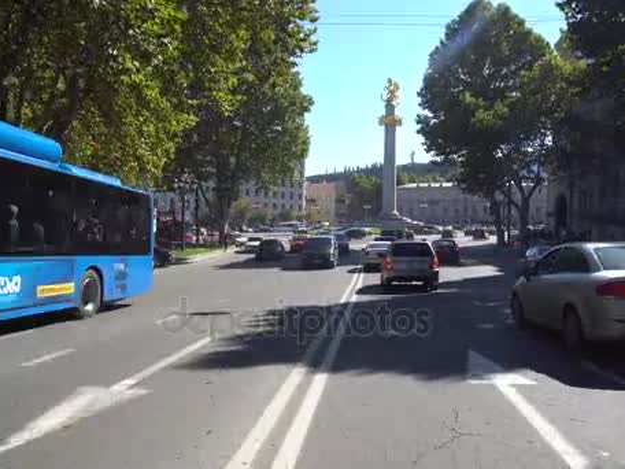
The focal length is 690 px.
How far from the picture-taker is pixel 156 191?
45796 millimetres

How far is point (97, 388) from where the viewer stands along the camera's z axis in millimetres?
7194

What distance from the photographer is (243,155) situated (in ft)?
175

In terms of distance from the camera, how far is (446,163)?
57.8m

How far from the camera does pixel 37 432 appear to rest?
18.2ft

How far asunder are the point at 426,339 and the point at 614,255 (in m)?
2.97

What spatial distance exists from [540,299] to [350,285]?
450 inches

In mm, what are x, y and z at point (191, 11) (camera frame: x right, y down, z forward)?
(-3301, -6058, 18708)

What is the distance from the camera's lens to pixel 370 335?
36.2ft

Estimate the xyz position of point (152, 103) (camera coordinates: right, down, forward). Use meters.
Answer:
(-4.55, -3.73, 19.58)

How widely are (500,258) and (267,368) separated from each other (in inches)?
1456

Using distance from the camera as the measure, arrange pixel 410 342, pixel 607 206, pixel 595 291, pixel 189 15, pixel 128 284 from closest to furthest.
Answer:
pixel 595 291 → pixel 410 342 → pixel 128 284 → pixel 189 15 → pixel 607 206

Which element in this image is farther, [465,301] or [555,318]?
[465,301]

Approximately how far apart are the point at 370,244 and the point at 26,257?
22.1m

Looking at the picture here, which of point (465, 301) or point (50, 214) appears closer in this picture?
point (50, 214)

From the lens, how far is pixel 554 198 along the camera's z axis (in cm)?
6607

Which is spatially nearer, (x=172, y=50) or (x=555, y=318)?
(x=555, y=318)

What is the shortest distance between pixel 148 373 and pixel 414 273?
1293cm

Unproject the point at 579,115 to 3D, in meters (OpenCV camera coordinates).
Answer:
(15.42, -6.86, 40.35)

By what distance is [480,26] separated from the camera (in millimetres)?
56154

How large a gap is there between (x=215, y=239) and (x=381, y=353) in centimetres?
6596

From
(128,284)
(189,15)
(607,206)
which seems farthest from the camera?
(607,206)

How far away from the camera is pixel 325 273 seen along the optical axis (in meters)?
28.4
